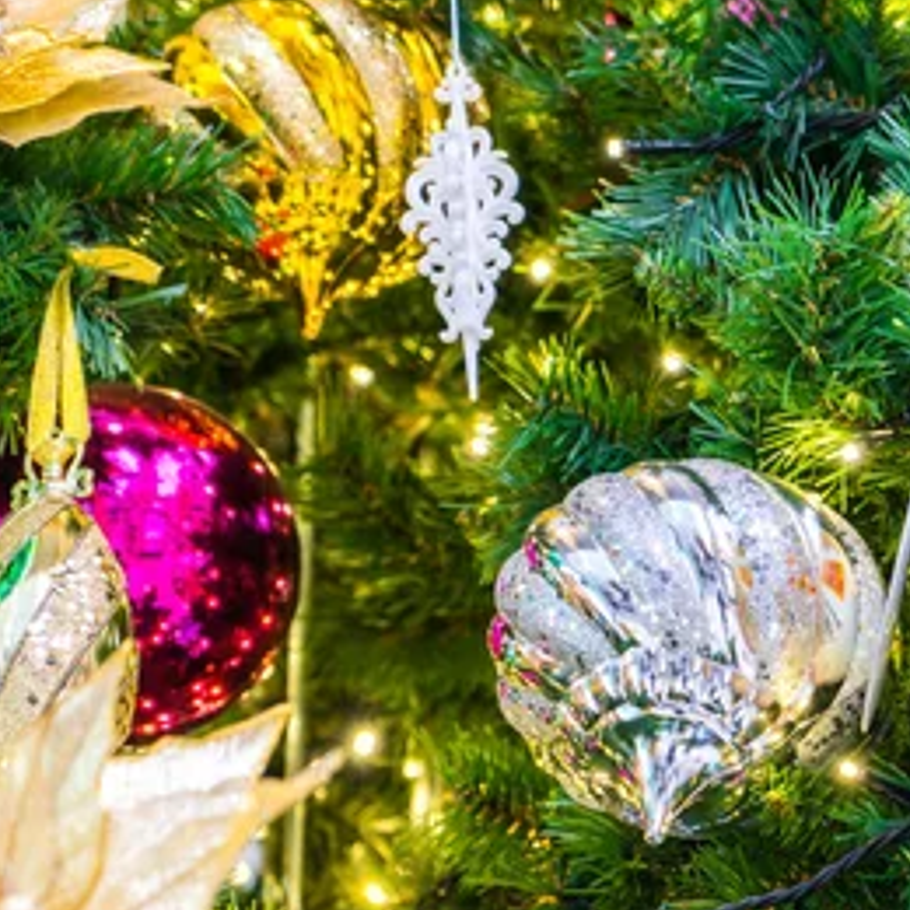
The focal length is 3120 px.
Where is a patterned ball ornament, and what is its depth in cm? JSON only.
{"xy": [684, 638], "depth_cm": 80.6}
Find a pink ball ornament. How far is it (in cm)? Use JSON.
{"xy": [166, 547], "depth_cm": 93.7}
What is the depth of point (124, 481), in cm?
93.2
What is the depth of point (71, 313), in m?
0.859
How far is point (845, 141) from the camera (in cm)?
93.8
